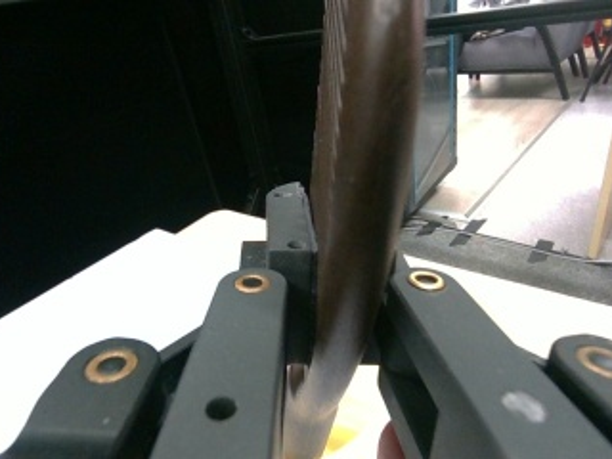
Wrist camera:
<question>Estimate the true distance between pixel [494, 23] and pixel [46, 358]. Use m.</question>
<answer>0.928 m</answer>
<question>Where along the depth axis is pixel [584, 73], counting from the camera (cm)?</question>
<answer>310.0 cm</answer>
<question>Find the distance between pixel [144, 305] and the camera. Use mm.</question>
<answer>405 mm</answer>
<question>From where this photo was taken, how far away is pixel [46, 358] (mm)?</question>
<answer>358 mm</answer>
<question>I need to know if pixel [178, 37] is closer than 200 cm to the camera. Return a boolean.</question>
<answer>true</answer>
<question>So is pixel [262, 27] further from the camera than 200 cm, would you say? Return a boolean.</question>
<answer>false</answer>
